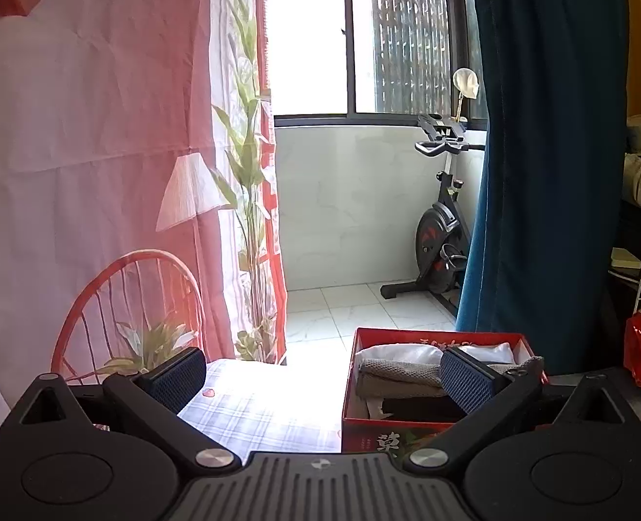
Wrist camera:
Operator: Give me the range from the camera to the spot at (x=386, y=1). (Unit: centimeters)
Robot: 189.8 centimetres.
Operator: Depth-wise, the spot at (x=541, y=11) or the spot at (x=234, y=279): which comes first?
Robot: The spot at (x=541, y=11).
Operator: The spot at (x=150, y=235) from the checked tablecloth at (x=250, y=418), distance in centimeters?
Robot: 35.0 centimetres.
Operator: Give me the depth of the checked tablecloth at (x=250, y=418). (Unit: centimeters)
Robot: 58.1 centimetres.
Operator: depth of the spot at (x=150, y=235)
(Unit: centimeters)
Robot: 53.3 centimetres.
